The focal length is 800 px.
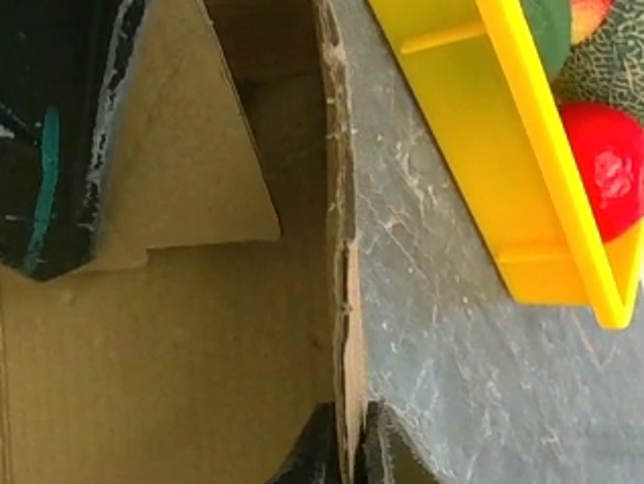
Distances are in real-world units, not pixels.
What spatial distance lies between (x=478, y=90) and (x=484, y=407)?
0.533ft

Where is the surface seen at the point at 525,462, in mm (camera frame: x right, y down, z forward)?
(117, 126, 441)

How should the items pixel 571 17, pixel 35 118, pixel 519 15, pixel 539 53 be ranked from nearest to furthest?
pixel 35 118 < pixel 519 15 < pixel 539 53 < pixel 571 17

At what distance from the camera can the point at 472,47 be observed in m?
0.316

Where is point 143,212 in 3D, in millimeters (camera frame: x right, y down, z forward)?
(-34, -5, 157)

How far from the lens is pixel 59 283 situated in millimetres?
175

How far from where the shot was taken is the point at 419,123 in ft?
1.190

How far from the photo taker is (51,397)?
174 millimetres

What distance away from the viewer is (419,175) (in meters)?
0.360

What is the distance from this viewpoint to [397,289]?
33.6cm

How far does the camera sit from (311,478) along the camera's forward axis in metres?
0.105

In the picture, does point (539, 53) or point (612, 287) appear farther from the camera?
point (612, 287)

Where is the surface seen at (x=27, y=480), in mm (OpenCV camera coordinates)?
(-65, 52, 172)

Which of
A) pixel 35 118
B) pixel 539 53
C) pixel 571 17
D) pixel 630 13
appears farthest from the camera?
pixel 630 13

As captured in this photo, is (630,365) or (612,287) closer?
(612,287)

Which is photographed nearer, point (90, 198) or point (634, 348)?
point (90, 198)

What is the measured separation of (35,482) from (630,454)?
0.567m

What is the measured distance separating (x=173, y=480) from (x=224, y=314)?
3.8 centimetres

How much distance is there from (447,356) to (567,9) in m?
0.161

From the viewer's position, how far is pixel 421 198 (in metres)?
0.360

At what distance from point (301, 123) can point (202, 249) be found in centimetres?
3.4

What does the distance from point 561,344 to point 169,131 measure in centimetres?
40.8

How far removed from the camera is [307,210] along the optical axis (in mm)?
172
